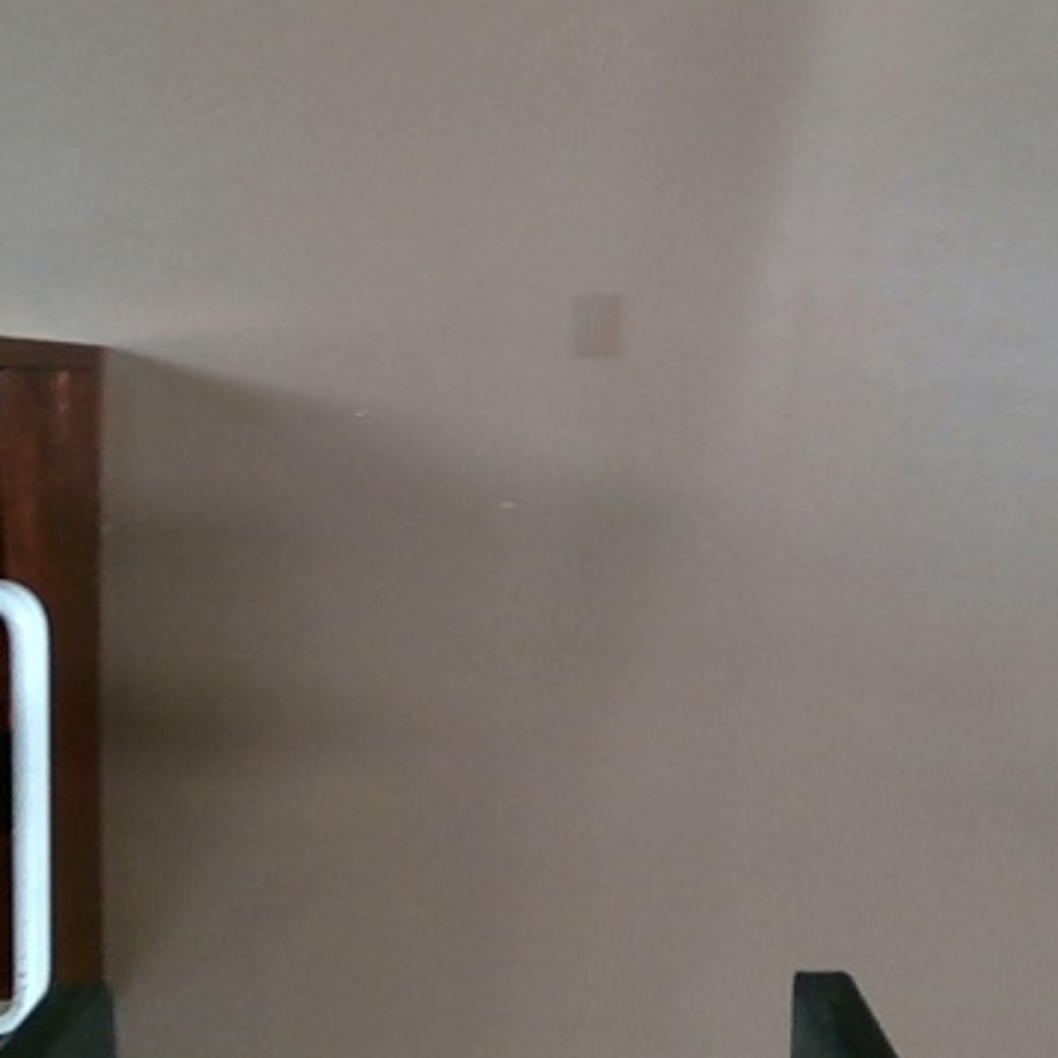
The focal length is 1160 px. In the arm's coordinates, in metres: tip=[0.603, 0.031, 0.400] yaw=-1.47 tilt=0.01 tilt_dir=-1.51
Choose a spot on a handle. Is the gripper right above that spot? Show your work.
Handle: at (25, 809)
Spot straight below the gripper: (490, 543)
Offset right in the picture ≈ -0.165 m
Offset up in the picture ≈ -0.072 m
Picture right, in the arm's axes = (cos(yaw), sin(yaw)) = (cos(-1.47), sin(-1.47)) = (0.101, -0.995)
Picture up, in the arm's axes = (-sin(yaw), cos(yaw)) = (0.995, 0.101)
Move = offset right · picture right + offset up · picture up = -0.165 · (0.101, -0.995) + (-0.072) · (0.995, 0.101) = (-0.088, 0.157) m
Goal = tip + move = (0.603, 0.031) + (-0.088, 0.157) = (0.515, 0.188) m
Length of the move = √((-0.088)² + 0.157²) = 0.180 m
Lined up (within 0.02 m)? 0.180 ≥ 0.02, so no
